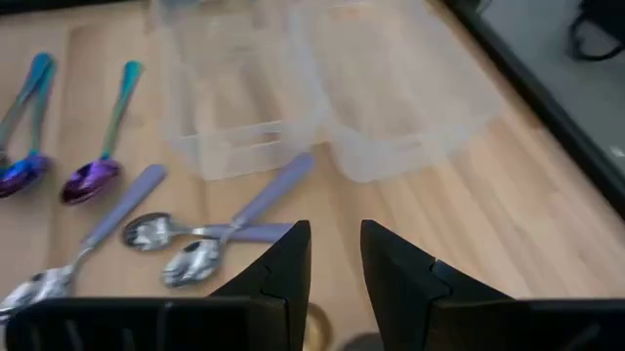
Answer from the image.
distance from fingertips to the iridescent spoon at (88,180): 0.28 meters
the teal handle at (133,67) lateral displacement from the fingertips: left by 0.23 meters
forward gripper travel left to the teal handle at (133,67): 0.31 meters
